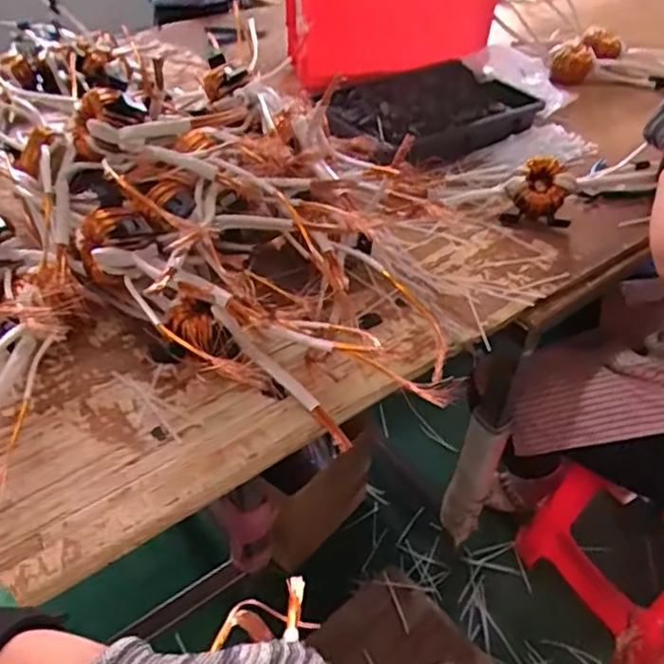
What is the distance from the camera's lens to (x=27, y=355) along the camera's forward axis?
2.335ft

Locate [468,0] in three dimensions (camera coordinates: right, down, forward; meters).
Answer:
(0.267, -0.649, 1.232)

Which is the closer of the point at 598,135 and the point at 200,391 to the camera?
the point at 200,391

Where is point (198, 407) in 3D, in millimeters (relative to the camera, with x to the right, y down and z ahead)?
(-146, 82, 688)

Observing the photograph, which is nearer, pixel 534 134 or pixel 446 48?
pixel 534 134

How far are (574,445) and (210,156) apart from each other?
673mm

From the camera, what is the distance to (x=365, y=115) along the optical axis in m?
1.11

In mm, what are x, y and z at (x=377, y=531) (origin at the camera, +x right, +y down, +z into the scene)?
(101, 447, 1407)

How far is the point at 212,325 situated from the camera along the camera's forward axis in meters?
0.69

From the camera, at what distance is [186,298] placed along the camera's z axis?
28.30 inches

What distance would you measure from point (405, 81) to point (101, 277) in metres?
0.71

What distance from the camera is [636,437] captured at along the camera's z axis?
905mm

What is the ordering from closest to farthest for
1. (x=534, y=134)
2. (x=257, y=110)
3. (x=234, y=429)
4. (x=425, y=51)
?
(x=234, y=429) → (x=257, y=110) → (x=534, y=134) → (x=425, y=51)

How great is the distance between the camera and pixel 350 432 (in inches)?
48.38

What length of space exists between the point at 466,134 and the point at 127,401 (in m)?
0.73

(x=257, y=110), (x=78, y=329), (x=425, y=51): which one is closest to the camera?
(x=78, y=329)

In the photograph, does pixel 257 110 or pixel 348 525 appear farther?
pixel 348 525

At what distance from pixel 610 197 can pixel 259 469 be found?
2.507ft

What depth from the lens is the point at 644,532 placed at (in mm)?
1304

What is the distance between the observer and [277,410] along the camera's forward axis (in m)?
0.69

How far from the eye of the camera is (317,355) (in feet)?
2.42

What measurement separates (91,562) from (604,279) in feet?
2.48

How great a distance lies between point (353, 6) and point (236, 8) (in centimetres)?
30.3
